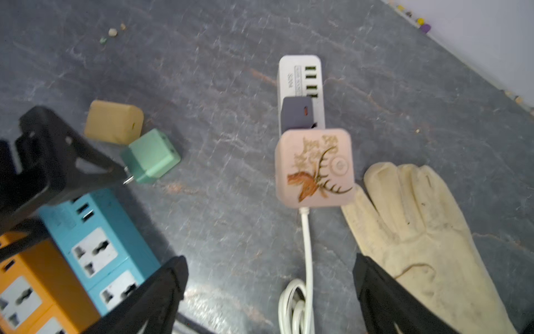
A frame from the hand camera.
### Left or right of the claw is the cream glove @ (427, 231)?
My answer: right.

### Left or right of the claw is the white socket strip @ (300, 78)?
My answer: right.

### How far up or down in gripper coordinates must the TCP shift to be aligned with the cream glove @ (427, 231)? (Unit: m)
The up/down offset of the cream glove @ (427, 231) from the tool axis, in the gripper's own frame, is 0.077 m down.

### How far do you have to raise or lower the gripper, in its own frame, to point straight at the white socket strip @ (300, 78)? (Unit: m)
You'd move 0.074 m up.

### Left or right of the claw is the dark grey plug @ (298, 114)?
My answer: right.

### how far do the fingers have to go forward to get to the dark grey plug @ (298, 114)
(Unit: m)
0.112 m more.

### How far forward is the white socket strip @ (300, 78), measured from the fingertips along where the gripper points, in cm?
Around 17.0 cm to go.

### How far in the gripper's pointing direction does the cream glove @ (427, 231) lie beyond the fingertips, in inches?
Looks like 4.0 in.

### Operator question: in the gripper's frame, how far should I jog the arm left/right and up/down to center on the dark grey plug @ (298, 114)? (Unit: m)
The gripper should go 0.027 m right and 0.049 m up.

